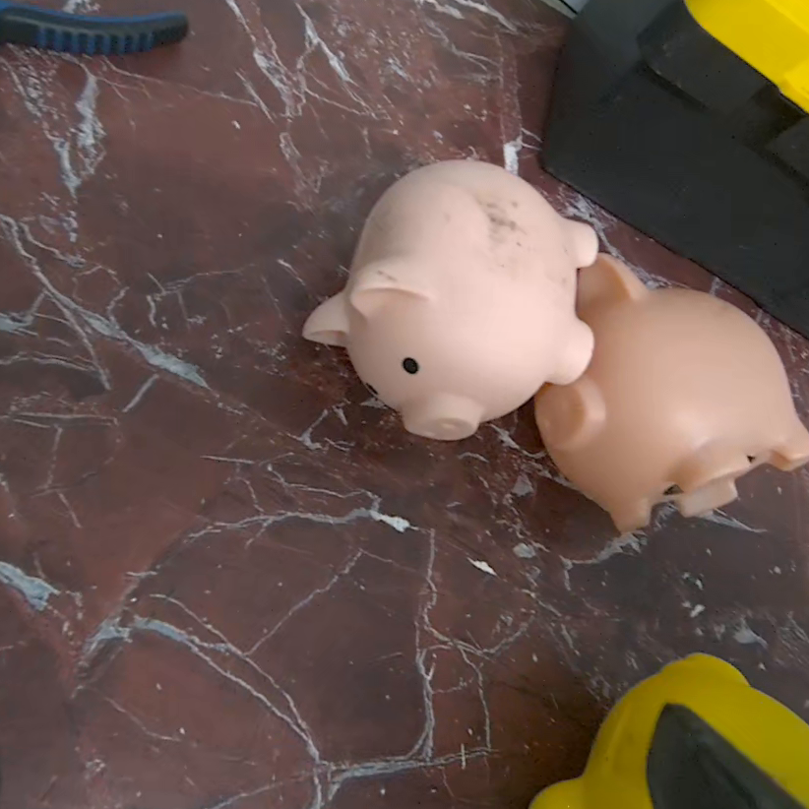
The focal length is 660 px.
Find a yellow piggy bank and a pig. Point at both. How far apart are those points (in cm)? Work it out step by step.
Yellow piggy bank: at (593, 808), depth ~ 27.2 cm
Pig: at (456, 324), depth ~ 26.0 cm
Difference in the image plane ~ 19.5 cm
Depth difference = 27.2 - 26.0 = 1.2 cm
Total distance = sqrt(difference in the image plane**2 + depth difference**2) = sqrt(19.5**2 + 1.2**2) = 19.5 cm
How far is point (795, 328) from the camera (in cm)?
48.8
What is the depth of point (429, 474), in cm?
33.7
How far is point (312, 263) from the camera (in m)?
0.35
